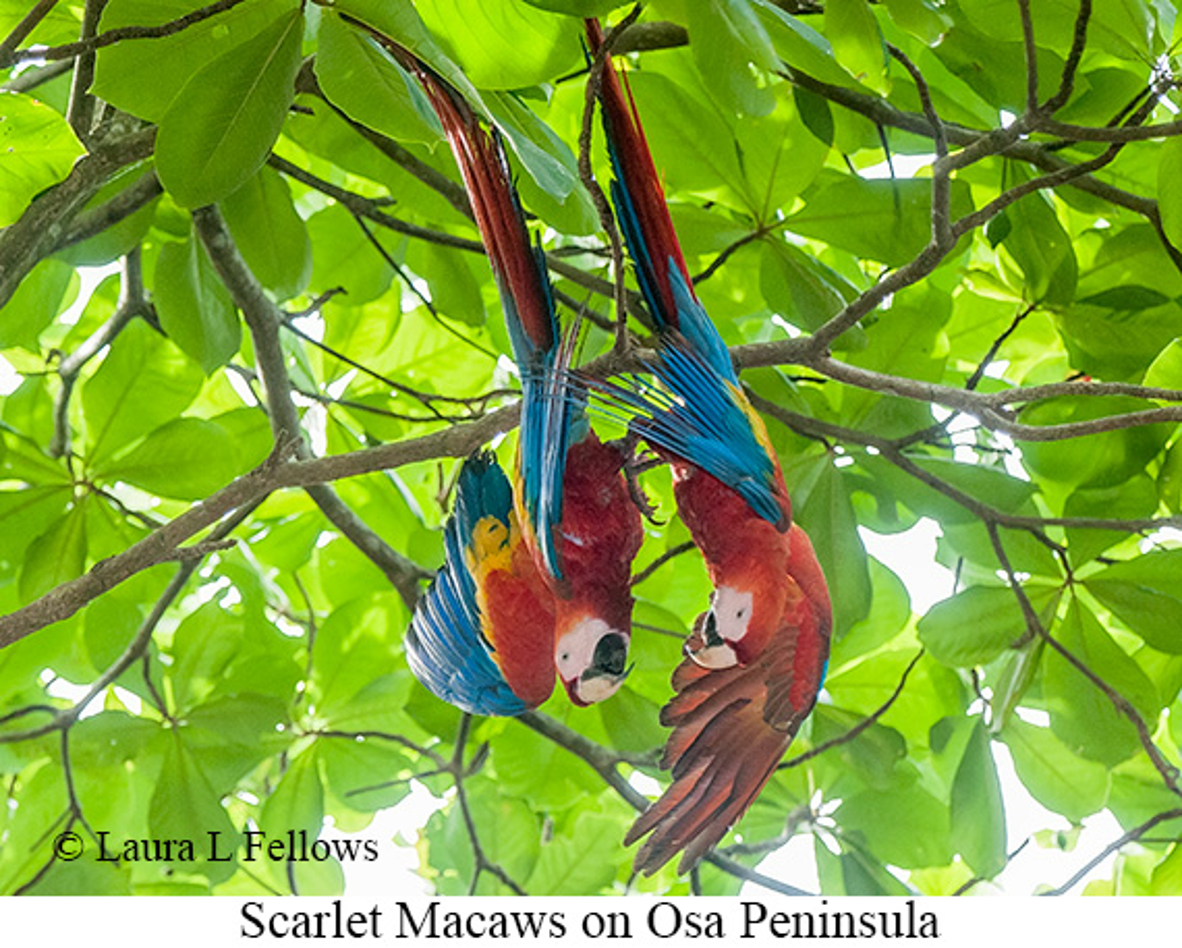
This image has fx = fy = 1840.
[request] I'd like the distance from the camera to the red macaw at (724, 523). I need it in cm. Leave out the unit.
[reply] 219
[request] need distance the macaw hanging upside down at (587, 513) to the red macaw at (724, 523)
I need it in cm. Leave out the unit.
[reply] 17
[request] Depth estimate for the surface at (616, 488), please. I need it in cm. Leave out the unit.
[reply] 225
